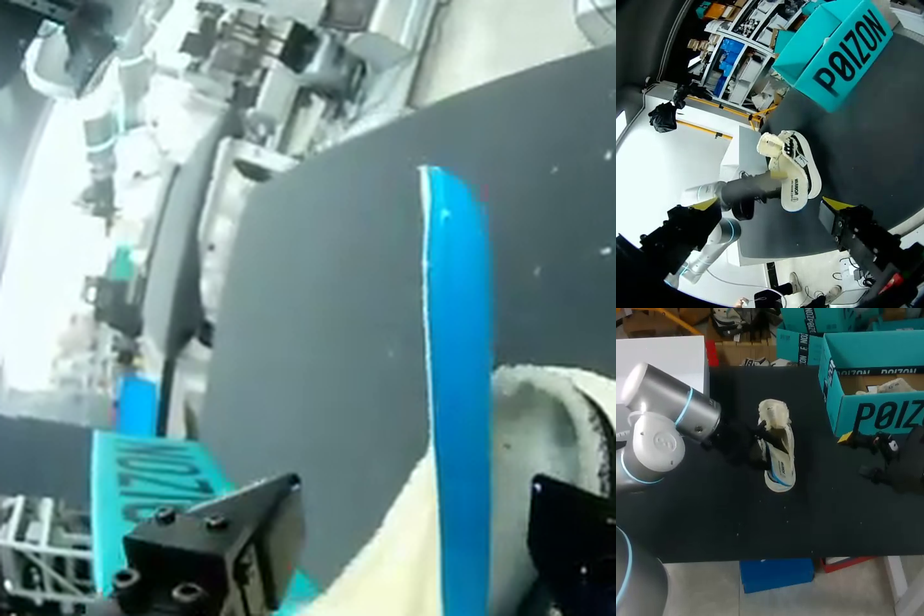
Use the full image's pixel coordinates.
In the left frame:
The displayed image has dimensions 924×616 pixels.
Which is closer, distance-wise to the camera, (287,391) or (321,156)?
(287,391)

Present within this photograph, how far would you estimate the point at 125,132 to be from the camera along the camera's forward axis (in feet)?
4.336

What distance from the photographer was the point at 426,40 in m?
1.688

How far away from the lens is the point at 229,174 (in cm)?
122.0

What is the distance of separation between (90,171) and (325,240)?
47.61 inches

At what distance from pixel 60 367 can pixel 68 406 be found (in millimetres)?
3840

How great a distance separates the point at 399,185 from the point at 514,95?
100 mm

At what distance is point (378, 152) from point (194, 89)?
3.735 m

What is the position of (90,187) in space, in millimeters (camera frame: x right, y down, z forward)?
(-715, -378, 1342)

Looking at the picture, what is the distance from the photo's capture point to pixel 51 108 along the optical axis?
4.265 metres

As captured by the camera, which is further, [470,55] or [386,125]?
[470,55]

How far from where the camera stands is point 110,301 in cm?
476.0

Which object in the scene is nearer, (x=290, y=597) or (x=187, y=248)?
(x=290, y=597)

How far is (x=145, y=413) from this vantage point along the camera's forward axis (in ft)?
4.368

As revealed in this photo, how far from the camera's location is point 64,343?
194.01 inches

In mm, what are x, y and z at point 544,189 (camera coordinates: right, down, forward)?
(103, -54, 182)

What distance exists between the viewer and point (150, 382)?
4.429 ft

